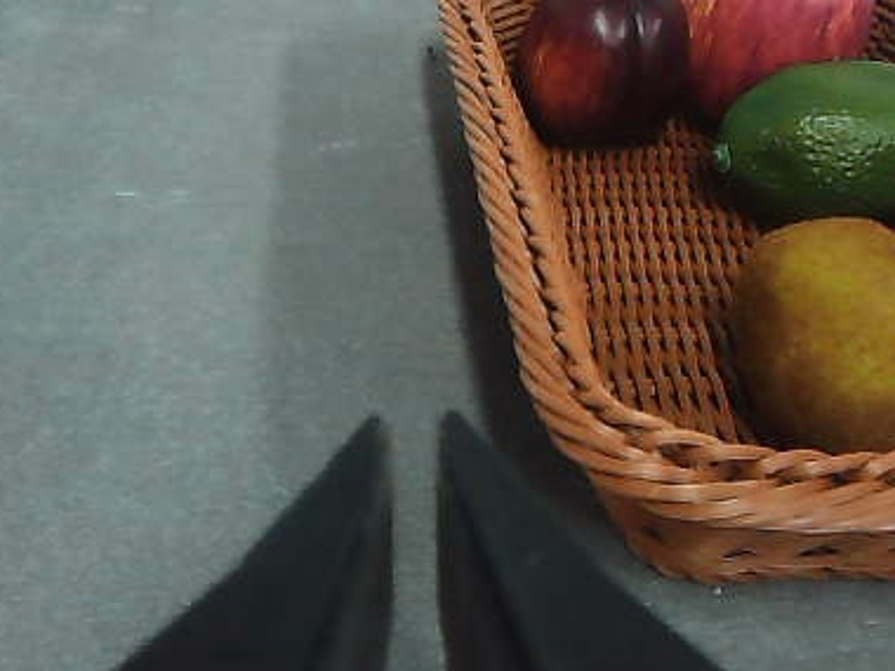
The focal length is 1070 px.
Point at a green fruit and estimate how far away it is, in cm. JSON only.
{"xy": [856, 135], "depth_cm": 33.6}
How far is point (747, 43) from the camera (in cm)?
37.6
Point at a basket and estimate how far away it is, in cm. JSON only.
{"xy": [620, 246], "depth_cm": 34.8}
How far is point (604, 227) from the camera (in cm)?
35.6
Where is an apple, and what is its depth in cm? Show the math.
Location: (604, 48)
Endpoints: (516, 55), (688, 55)
Size in the image = 688 - 516 = 172 px
Real size ~ 6.1 cm
Depth = focal length * real size / size in the image = 1070 * 6.1 / 172 = 37.9 cm
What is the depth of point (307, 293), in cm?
32.9
